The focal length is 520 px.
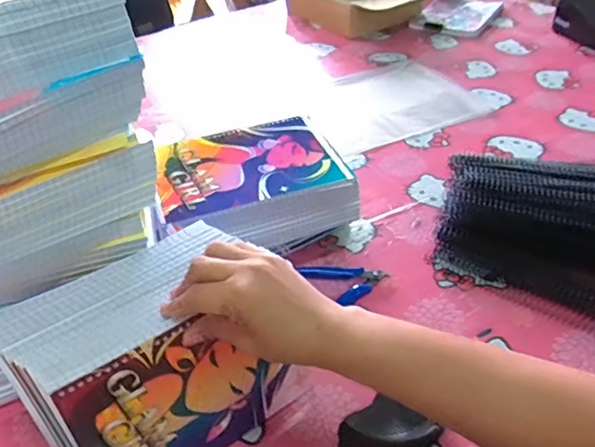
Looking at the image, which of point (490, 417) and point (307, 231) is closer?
point (490, 417)

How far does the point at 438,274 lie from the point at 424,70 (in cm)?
54.4

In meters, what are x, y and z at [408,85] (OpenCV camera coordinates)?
(0.220, -0.273, 1.060)

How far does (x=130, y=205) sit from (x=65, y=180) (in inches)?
2.20

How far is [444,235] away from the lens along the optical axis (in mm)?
629

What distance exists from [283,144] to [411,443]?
1.156 ft

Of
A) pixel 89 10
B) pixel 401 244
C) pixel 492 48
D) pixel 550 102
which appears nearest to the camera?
pixel 89 10

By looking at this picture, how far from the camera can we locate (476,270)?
0.60m

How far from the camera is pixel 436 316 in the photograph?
56.7cm

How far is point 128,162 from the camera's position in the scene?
42.4 cm

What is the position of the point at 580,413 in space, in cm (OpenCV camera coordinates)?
(17.0, 11.4, 32.4)

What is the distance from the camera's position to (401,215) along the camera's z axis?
0.69 metres

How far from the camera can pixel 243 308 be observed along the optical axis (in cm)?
34.3

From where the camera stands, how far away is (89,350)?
14.45 inches

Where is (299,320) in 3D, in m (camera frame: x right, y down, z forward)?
(0.001, 0.065, 0.352)

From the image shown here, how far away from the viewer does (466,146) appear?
813mm

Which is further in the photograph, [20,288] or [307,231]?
[307,231]

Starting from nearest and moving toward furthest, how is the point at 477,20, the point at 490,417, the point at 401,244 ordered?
the point at 490,417
the point at 401,244
the point at 477,20

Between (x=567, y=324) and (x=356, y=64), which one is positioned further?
(x=356, y=64)

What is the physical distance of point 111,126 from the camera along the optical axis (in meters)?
0.42

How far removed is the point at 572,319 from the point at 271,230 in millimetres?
323

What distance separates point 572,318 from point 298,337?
0.34 metres

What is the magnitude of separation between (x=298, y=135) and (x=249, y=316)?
1.116 feet
